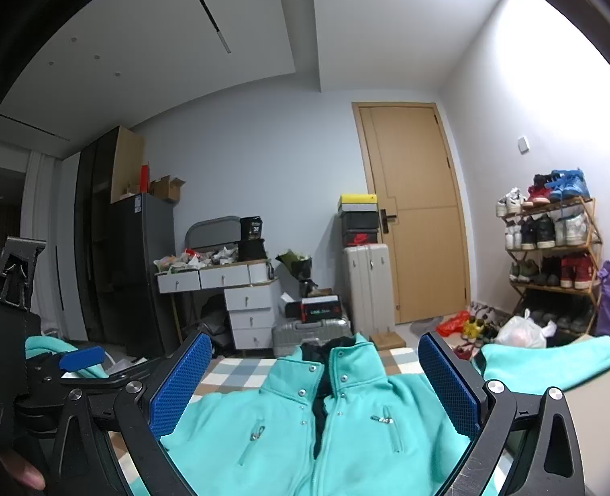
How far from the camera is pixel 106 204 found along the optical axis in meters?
1.652

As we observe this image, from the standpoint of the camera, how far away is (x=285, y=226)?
2026mm

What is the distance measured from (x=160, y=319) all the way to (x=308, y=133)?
6.433 feet

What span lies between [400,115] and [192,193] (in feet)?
6.771

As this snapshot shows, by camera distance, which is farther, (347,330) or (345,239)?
(345,239)

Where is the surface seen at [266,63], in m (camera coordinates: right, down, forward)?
(-0.343, -1.571, 1.665)

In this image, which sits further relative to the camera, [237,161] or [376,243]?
[237,161]

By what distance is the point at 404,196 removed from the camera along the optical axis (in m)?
1.993

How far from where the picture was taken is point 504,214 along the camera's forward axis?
112.3 cm

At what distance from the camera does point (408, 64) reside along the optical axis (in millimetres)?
1543

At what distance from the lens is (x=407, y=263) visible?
1.983 meters

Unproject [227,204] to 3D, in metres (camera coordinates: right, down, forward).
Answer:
(-0.673, -0.375, 2.047)

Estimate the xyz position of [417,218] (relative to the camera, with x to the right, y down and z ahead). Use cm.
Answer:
(97.1, -26.4, 198.5)

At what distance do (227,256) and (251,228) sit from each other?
0.288 m

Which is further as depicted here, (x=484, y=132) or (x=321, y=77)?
(x=321, y=77)

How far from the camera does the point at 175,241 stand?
204.7cm

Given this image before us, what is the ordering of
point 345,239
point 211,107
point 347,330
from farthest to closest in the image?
point 211,107, point 345,239, point 347,330

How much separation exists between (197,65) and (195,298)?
1.976m

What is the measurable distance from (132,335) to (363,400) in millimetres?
1989

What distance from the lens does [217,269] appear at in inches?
62.47

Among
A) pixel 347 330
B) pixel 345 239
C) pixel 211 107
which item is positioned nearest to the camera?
pixel 347 330

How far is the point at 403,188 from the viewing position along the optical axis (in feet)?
6.544

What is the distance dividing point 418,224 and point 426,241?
172mm
